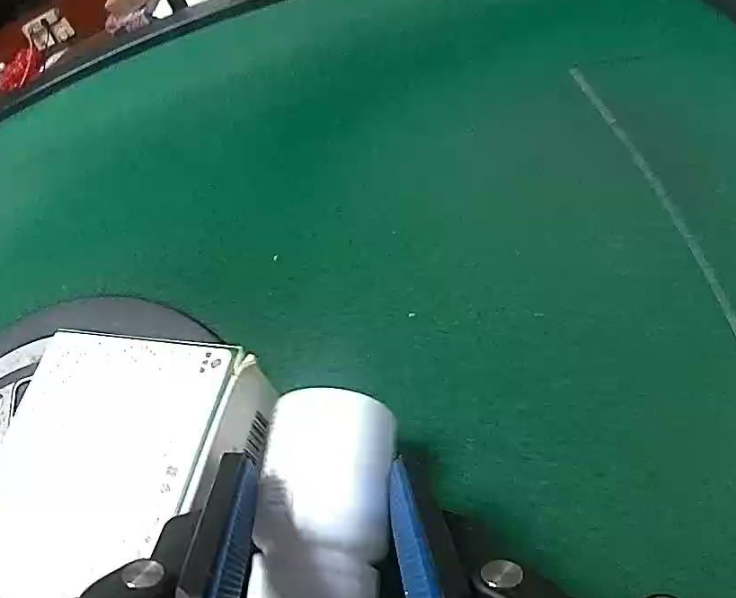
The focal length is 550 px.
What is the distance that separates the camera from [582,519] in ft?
0.417

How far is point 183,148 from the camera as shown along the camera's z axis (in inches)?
10.92

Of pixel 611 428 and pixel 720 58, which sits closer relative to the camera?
pixel 611 428

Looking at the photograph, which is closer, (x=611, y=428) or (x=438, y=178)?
(x=611, y=428)

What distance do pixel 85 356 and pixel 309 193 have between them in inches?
4.69

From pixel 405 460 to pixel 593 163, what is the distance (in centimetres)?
14.7

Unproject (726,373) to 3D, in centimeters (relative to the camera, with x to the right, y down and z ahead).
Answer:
(10.7, 2.0, 13.9)

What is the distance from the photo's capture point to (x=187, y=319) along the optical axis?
7.83 inches

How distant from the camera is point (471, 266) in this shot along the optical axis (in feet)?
0.606

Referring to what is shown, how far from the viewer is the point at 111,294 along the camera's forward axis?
220 mm

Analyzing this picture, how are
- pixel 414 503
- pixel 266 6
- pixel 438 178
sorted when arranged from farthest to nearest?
pixel 266 6
pixel 438 178
pixel 414 503

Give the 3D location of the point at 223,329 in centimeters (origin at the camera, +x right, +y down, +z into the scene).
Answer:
(-5.2, 1.1, 19.3)

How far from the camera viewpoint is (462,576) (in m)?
0.079

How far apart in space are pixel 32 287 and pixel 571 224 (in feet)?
0.802

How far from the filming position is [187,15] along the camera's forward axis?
1.310ft

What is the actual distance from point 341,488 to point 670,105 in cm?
21.7

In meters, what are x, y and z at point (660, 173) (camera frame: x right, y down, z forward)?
(0.114, -0.050, 0.191)

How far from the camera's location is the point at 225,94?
30.4 centimetres

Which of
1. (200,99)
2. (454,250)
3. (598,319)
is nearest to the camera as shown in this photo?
(598,319)

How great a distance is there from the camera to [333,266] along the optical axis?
0.655ft

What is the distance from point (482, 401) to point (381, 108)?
15.8 cm

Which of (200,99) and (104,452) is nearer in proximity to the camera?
(104,452)

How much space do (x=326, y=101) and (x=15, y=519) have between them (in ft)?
0.762
